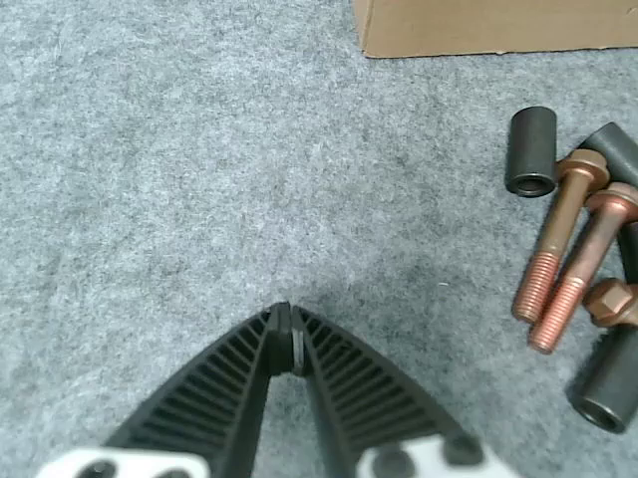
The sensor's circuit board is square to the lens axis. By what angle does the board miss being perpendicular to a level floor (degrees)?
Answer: 69°
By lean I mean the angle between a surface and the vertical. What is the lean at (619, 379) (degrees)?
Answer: 74°
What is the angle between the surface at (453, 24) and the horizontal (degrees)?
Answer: 90°
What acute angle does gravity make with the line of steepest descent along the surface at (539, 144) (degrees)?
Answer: 79°
